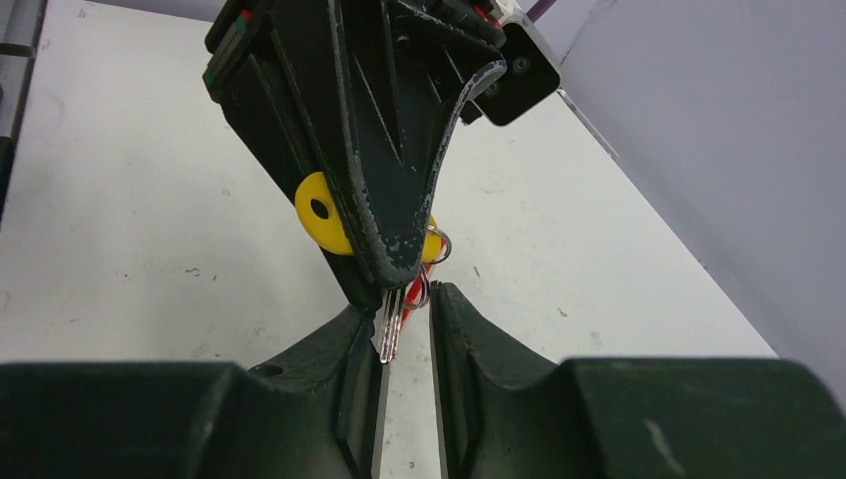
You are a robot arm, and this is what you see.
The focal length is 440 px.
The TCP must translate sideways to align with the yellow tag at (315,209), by 22 millimetres left.
